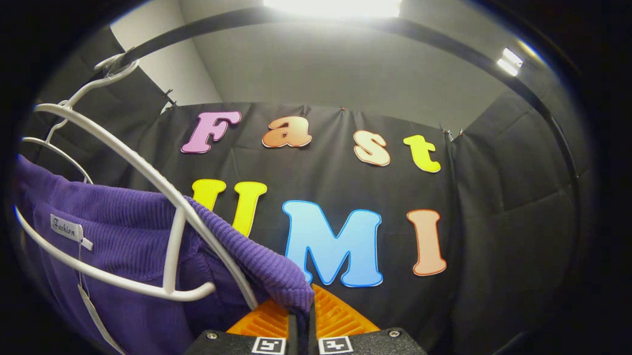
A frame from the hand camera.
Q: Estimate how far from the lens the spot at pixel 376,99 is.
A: roughly 216.2 cm
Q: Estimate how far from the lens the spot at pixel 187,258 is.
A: roughly 10.6 cm
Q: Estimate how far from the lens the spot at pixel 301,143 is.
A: roughly 82.0 cm
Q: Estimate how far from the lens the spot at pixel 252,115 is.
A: roughly 92.3 cm
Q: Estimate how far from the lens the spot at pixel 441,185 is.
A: roughly 75.2 cm
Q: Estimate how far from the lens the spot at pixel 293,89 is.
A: roughly 211.8 cm
